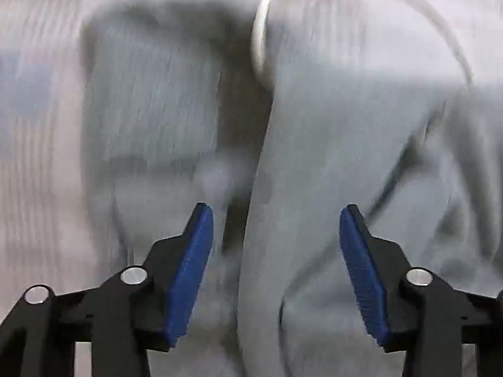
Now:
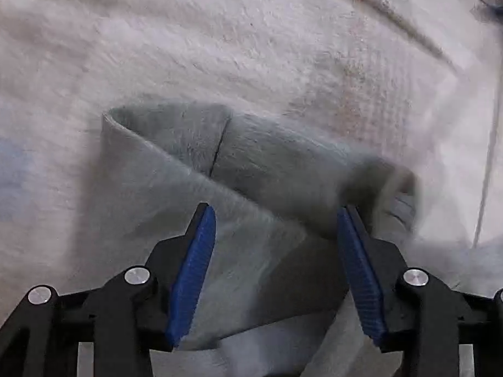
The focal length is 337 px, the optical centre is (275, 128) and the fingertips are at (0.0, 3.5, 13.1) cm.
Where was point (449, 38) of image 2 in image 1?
out of view
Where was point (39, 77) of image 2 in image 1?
[49, 22]
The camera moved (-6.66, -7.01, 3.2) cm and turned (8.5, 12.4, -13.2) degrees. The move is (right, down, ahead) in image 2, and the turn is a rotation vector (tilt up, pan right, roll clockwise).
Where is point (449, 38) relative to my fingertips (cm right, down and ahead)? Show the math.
In image 1: out of view, so can't triangulate
Depth ≈ 29.4 cm
Right of the camera ≈ 17.3 cm
Down from the camera ≈ -8.9 cm
From the fingertips = (right, down, depth) - fingertips = (17.3, -8.9, 29.4) - (0.0, 3.5, 13.1) = (17.3, -12.4, 16.3) cm
If I closed now, would that point be between the fingertips? no
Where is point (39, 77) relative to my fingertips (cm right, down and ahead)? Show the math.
In image 1: (49, 22)
Lens distortion: too large to triangulate
Depth ≈ 15.1 cm
Right of the camera ≈ -13.0 cm
Down from the camera ≈ -2.8 cm
From the fingertips = (right, down, depth) - fingertips = (-13.0, -2.8, 15.1) - (0.0, 3.5, 13.1) = (-13.0, -6.3, 2.0) cm
If I closed now, would that point be between the fingertips? no
